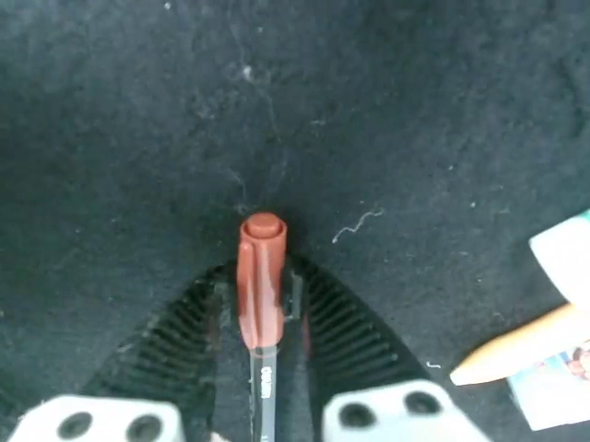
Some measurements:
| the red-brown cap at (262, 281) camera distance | 11.3 centimetres |
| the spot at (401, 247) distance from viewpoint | 11.7 centimetres |
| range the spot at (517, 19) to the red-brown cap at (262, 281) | 8.5 centimetres |
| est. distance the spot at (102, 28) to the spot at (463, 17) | 7.8 centimetres |
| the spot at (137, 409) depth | 7.6 centimetres |
